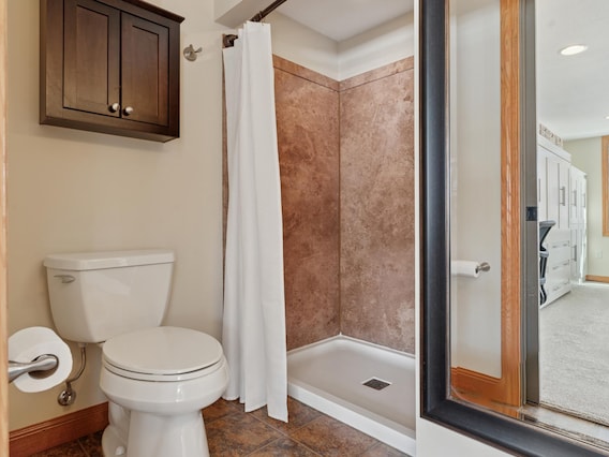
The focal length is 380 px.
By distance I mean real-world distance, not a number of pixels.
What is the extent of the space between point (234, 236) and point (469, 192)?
1185mm

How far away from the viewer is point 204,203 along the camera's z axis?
85.6 inches

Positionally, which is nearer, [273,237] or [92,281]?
[92,281]

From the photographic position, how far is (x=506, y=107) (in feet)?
4.78

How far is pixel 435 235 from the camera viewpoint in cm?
139

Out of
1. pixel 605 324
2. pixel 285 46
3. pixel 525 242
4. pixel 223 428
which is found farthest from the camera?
pixel 285 46

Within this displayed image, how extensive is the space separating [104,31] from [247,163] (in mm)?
823

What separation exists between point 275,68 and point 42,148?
1.45 meters

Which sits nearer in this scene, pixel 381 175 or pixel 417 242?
pixel 417 242

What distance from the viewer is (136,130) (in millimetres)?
1762

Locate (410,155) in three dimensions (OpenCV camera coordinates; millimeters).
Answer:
(685, -476, 2475)

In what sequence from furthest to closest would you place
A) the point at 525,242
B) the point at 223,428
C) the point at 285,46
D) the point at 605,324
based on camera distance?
the point at 285,46 > the point at 223,428 > the point at 525,242 > the point at 605,324

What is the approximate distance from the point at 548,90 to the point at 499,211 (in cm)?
45

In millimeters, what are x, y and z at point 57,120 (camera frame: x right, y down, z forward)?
(-1006, -439, 1578)

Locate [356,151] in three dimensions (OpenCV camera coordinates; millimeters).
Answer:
(382, -562, 2805)

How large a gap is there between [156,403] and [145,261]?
25.7 inches

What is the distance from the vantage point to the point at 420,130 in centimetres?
142

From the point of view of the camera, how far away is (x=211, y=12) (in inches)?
86.0

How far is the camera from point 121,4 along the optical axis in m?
1.70

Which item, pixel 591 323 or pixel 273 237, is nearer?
pixel 591 323

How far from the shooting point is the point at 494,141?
1481 millimetres

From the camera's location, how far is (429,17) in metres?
1.38

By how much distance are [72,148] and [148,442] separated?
1.27 m
